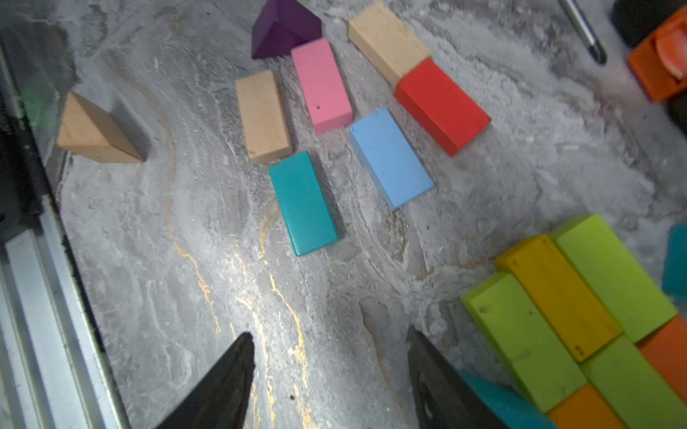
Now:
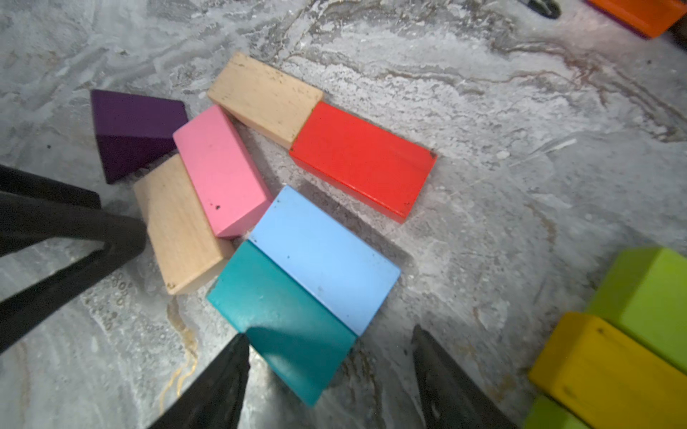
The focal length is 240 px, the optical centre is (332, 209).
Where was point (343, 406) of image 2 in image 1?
[382, 243]
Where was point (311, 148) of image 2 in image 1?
[413, 86]
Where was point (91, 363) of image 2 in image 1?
[225, 169]
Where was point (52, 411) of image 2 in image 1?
[194, 189]
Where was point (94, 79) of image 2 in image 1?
out of view
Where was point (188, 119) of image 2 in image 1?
[321, 35]
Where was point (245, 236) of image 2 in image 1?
[346, 128]
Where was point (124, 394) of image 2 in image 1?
[245, 194]
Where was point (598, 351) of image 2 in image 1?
[538, 249]
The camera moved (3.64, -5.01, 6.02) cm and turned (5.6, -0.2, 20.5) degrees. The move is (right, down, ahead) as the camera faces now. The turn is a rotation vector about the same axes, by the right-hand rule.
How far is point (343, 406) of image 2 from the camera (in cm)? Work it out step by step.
In image 1: (382, 243)
Lens distortion: small, but non-square pixels can throw off triangulation
Depth by eye ~ 9.5 cm
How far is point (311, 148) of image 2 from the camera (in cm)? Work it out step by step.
In image 1: (413, 86)
Lens distortion: small, but non-square pixels can throw off triangulation
Depth by eye ~ 10.8 cm
